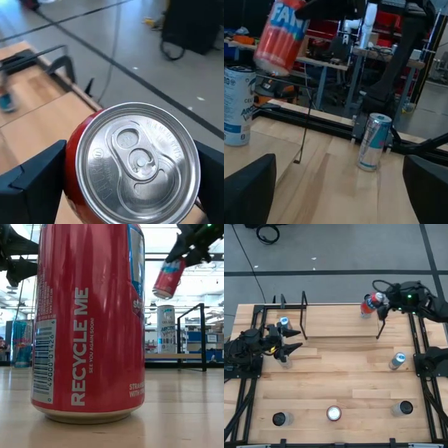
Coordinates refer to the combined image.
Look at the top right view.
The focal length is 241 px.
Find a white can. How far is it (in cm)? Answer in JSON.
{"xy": [237, 105], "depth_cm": 45.6}
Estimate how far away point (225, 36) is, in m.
3.204
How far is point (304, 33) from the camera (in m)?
0.398
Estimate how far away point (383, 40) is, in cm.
307.3
